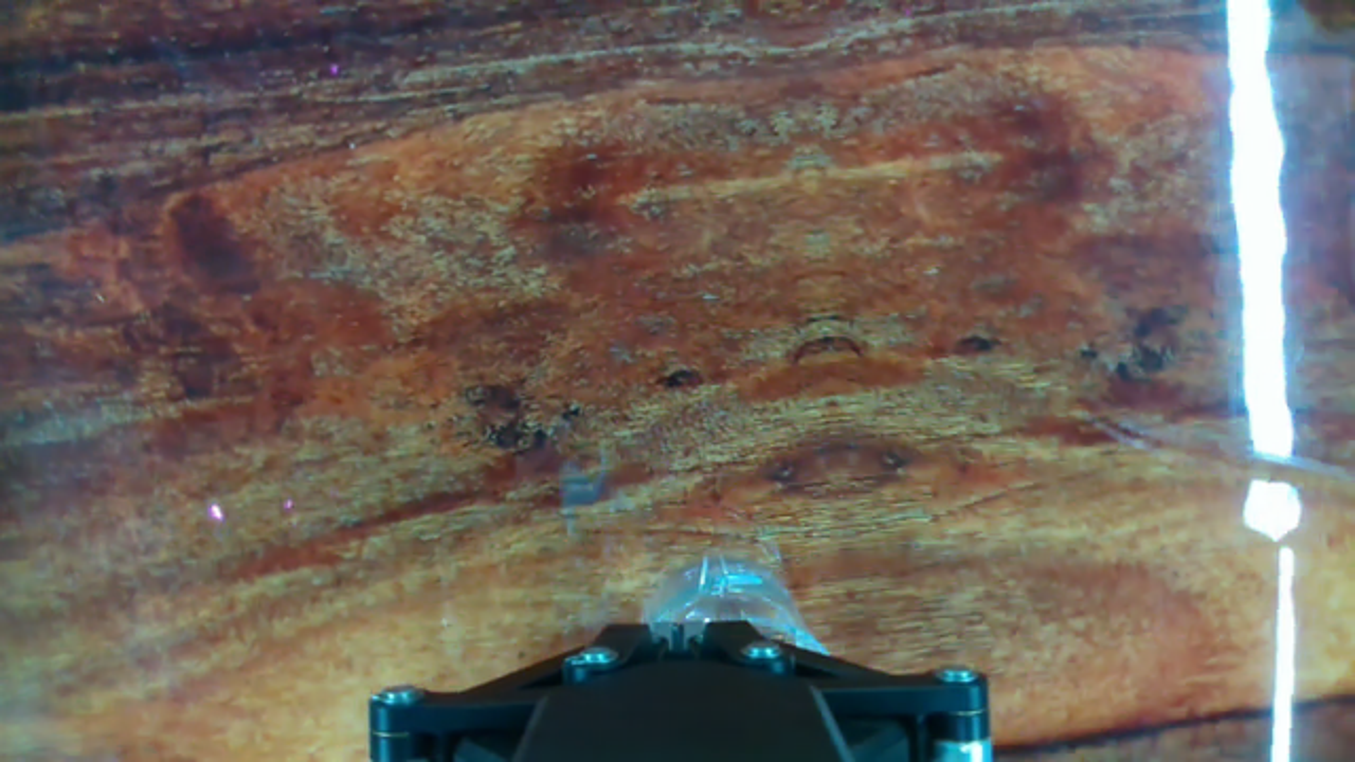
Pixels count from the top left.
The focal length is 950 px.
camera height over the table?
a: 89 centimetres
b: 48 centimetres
b: 48 centimetres
